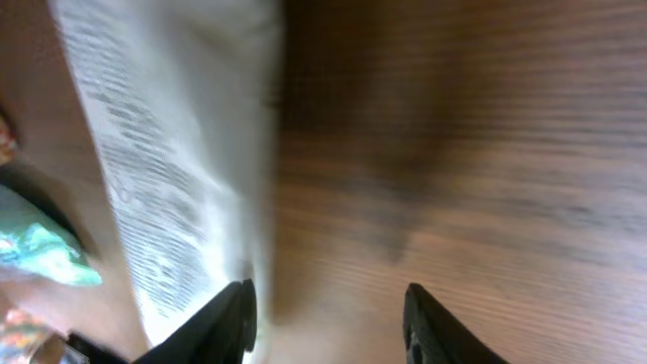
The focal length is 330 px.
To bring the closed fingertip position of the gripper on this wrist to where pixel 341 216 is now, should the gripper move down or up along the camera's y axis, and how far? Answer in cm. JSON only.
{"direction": "up", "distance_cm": 2.3}

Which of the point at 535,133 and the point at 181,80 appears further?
the point at 181,80

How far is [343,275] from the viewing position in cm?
12.5

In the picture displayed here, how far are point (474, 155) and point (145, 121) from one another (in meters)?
0.12

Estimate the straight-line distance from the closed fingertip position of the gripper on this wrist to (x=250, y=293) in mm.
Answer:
22

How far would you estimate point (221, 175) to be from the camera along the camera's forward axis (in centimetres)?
12.3

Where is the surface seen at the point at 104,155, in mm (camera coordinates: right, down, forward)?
(-105, -12, 159)

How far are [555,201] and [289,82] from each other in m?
0.07

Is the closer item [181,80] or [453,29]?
[453,29]

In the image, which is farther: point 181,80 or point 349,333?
point 349,333

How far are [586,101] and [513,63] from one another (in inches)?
0.61

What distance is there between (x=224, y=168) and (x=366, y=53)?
0.224ft

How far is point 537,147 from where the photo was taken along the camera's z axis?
0.07 meters

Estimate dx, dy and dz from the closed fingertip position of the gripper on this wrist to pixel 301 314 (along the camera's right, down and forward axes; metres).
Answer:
(-0.009, 0.029, 0.061)

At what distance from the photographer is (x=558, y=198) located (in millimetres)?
74

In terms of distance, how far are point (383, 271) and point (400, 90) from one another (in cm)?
6.4

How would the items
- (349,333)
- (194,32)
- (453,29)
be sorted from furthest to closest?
(349,333) > (194,32) > (453,29)

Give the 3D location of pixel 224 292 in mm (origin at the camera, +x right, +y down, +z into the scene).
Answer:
(-25, 29, 84)

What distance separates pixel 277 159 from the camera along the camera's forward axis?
10.9cm

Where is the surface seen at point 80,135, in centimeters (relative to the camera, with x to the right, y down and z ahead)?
(-12.3, -2.3, 16.7)

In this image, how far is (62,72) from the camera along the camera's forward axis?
144 millimetres

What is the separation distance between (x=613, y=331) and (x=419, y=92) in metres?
0.08

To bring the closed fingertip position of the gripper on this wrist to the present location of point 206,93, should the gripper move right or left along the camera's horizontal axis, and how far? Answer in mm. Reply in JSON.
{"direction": "left", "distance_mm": 36}

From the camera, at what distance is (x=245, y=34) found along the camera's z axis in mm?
89

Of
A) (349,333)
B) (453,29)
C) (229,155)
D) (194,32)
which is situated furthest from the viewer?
(349,333)

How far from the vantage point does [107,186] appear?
17.8 centimetres

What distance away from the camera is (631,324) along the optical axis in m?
0.08
